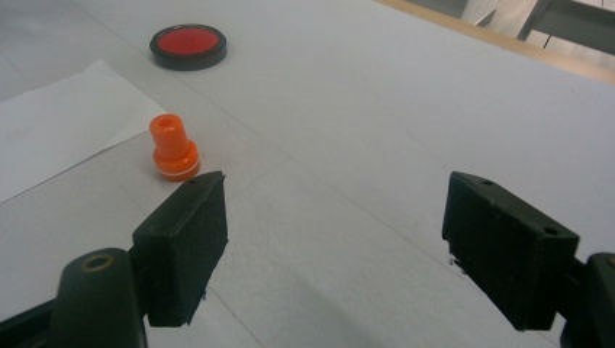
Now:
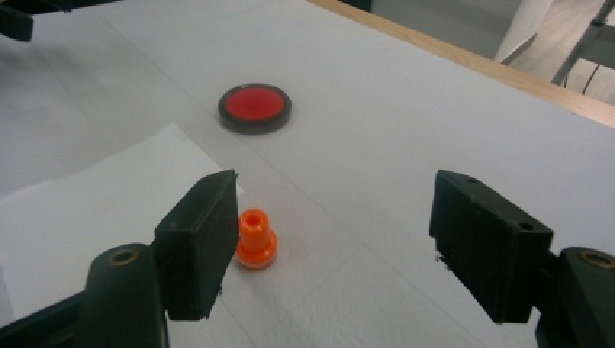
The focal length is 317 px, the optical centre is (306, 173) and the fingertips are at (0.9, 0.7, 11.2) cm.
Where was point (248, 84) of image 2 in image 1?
[182, 25]
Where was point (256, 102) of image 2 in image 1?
[189, 39]
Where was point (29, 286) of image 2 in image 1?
out of view
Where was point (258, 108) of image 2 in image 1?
[191, 44]
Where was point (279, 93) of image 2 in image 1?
[213, 32]
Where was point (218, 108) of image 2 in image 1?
[149, 45]
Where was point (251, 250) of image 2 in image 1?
[169, 156]
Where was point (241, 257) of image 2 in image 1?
[159, 166]
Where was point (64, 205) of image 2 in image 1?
out of view
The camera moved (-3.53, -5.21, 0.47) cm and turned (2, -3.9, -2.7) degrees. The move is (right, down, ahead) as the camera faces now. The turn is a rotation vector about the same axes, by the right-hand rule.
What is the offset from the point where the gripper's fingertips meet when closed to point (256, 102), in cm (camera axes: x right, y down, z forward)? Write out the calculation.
Same point in image 1: (189, 39)
Lens distortion: small
Corrected for the turn = (189, 39) rotated by (-2, 3.9, 2.7) degrees = (220, 50)
Shift in y = 50 - 102 = -52 px
Pixels from centre = 50 - 173 = -123 px
Depth = (focal length × move down - pixels from centre × move ahead) / shift = (317 × (-5.21) - (-123) × 0.47) / (-52) = (-1651.57 - (-57.81)) / (-52) = -1593.76 / (-52) = 30.6 cm
Right of the camera = (x - centre x) × depth / focal length = (256 - 306) × 30.6 / 317 = -4.8 cm
Down from the camera = (y - centre y) × depth / focal length = (102 - 173) × 30.6 / 317 = -6.9 cm
From the fingertips = (right, down, depth) - fingertips = (-4.8, -6.9, 30.6) - (0.9, 0.7, 11.2) = (-5.7, -7.6, 19.4) cm
Between the fingers? no
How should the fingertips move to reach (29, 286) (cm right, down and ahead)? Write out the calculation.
Same point in image 1: out of view, so can't triangulate
Depth ≈ 18.2 cm
Right of the camera ≈ -16.1 cm
Down from the camera ≈ 6.6 cm
From the fingertips = (right, down, depth) - fingertips = (-16.1, 6.6, 18.2) - (0.9, 0.7, 11.2) = (-17.0, 5.9, 7.0) cm
Between the fingers? no
